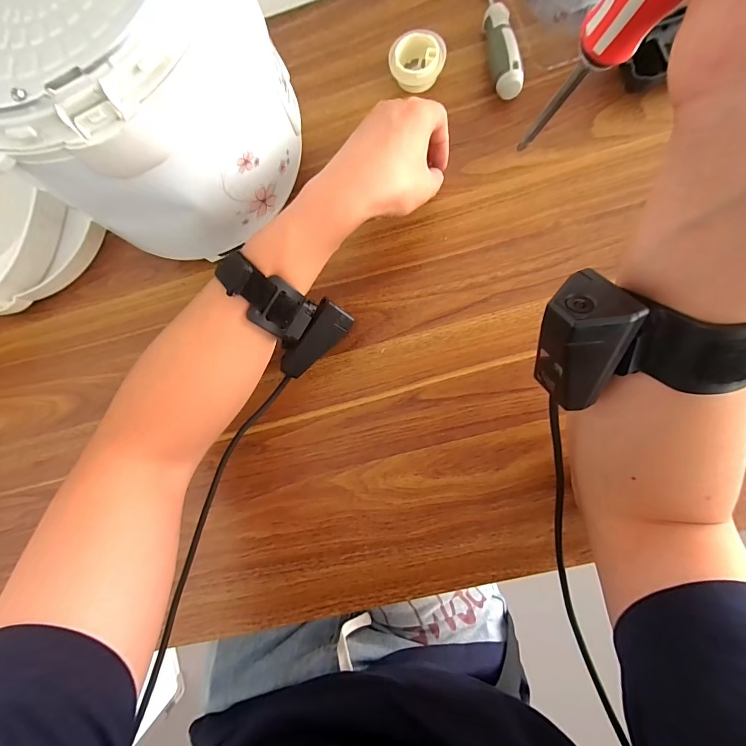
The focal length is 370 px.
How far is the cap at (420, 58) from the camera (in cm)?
36.1
